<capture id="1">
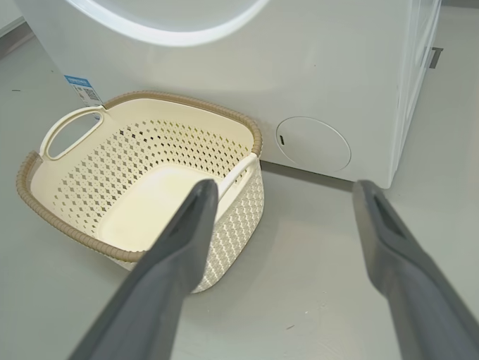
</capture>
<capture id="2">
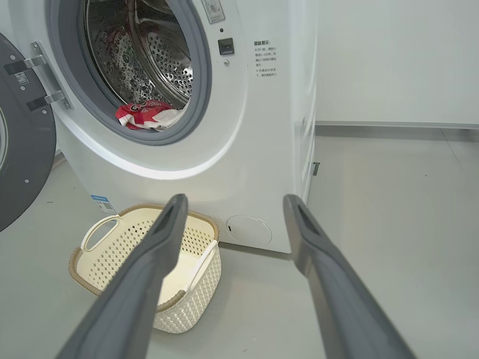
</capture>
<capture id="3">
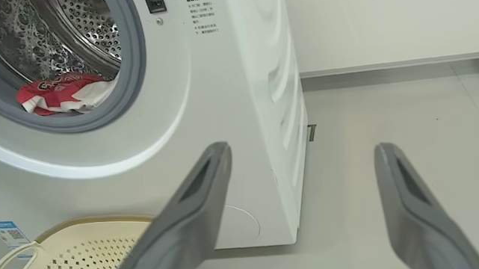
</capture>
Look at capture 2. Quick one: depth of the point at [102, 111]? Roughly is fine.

51 centimeters

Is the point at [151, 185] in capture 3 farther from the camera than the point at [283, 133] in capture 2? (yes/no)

Yes

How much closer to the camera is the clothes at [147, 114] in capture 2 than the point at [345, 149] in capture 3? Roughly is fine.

31 centimeters

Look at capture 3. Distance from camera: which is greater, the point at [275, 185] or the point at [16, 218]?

The point at [16, 218]

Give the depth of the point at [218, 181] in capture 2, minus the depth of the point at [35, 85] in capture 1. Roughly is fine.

-48 centimeters

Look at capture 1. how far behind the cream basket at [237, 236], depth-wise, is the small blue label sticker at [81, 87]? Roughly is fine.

21 centimeters

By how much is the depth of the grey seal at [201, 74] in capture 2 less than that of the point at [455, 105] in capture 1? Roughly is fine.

17 centimeters

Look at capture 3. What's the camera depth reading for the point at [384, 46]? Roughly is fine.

98 centimeters

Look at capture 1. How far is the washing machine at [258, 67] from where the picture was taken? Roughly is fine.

41 centimeters

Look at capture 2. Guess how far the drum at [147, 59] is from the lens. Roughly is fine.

60 centimeters

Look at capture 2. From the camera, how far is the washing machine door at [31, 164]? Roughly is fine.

47 centimeters

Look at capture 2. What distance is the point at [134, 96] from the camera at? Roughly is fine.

59 centimeters

